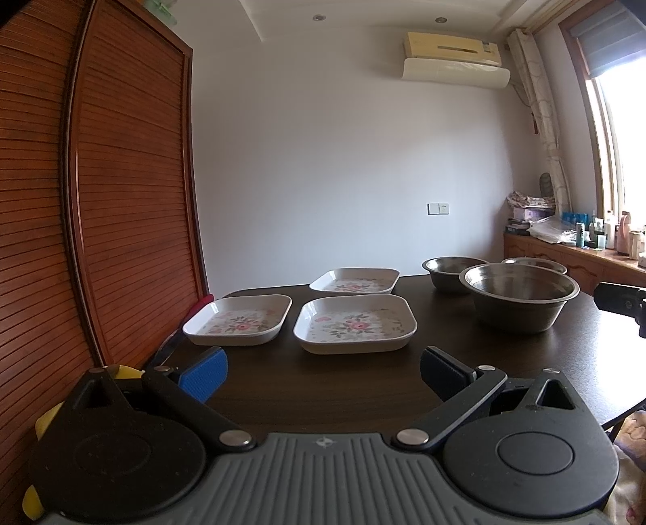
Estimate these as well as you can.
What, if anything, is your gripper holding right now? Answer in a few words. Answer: Nothing
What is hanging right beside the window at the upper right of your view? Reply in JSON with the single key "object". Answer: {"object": "curtain"}
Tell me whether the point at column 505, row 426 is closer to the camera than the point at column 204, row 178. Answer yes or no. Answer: yes
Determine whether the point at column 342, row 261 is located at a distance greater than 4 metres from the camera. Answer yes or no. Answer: no
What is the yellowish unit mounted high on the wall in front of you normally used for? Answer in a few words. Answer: Cooling or heating the room
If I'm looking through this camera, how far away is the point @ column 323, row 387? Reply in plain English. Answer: The distance between the lens and the point @ column 323, row 387 is 0.28 metres.
